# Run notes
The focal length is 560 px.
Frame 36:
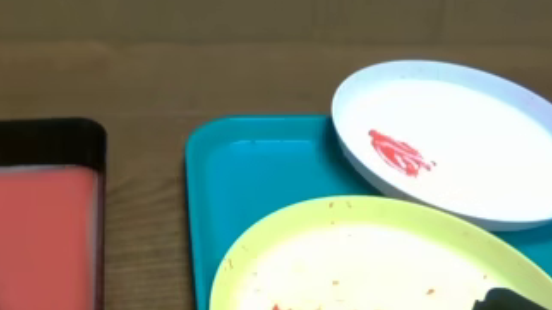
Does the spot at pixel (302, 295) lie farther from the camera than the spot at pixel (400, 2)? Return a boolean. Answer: false
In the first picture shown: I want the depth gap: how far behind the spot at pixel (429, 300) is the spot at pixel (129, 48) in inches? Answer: By about 9.8 in.
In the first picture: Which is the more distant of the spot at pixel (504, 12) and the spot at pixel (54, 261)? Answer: I'd go with the spot at pixel (504, 12).
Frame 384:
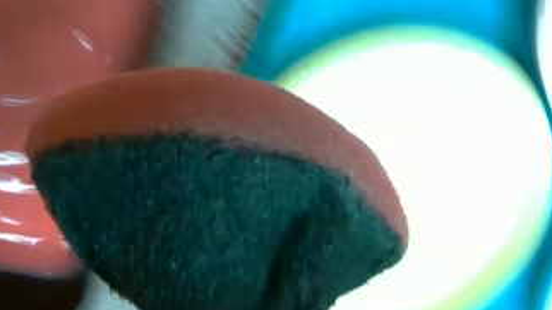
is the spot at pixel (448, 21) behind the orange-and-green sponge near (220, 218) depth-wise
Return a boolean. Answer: true
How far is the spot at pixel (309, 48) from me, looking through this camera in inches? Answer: Somewhere near 11.0 in.
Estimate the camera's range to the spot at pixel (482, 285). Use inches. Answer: It's roughly 14.3 in from the lens.
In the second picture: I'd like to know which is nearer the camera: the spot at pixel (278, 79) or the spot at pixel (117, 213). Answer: That would be the spot at pixel (117, 213).
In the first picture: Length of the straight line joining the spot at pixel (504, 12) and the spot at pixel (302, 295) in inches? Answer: My estimate is 18.7 in.
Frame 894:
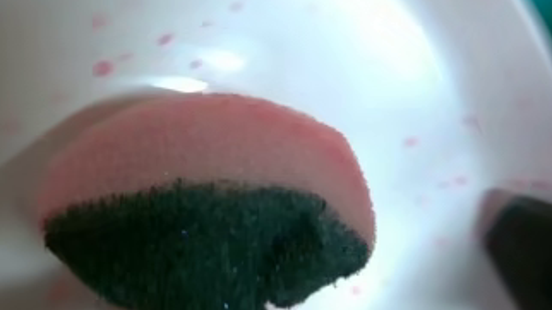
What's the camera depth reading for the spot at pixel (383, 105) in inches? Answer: That's 5.1 in.
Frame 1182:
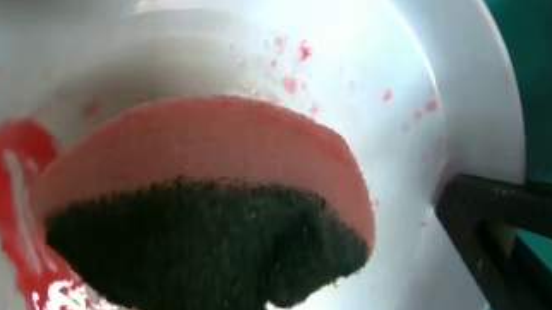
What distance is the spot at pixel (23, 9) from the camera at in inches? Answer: Looks like 4.9 in.
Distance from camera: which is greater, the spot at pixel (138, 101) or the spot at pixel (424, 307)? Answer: The more distant is the spot at pixel (424, 307).
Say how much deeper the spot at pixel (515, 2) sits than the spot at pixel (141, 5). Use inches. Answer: 1.4 in farther.
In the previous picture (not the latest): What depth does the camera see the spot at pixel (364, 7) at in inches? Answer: 4.9 in or so.
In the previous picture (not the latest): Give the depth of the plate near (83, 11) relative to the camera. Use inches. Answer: It's 4.0 in away.
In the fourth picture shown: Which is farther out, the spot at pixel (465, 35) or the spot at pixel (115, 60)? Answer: The spot at pixel (465, 35) is further.
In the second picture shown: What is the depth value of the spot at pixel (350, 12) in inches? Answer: The spot at pixel (350, 12) sits about 10.9 in away.
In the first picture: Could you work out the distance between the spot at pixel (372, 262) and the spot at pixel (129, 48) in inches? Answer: approx 14.1 in
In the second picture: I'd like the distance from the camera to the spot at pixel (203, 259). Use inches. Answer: 2.7 in.
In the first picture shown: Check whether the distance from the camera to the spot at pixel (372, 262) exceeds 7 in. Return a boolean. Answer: true
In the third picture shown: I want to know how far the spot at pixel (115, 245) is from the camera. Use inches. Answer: 2.9 in, roughly.
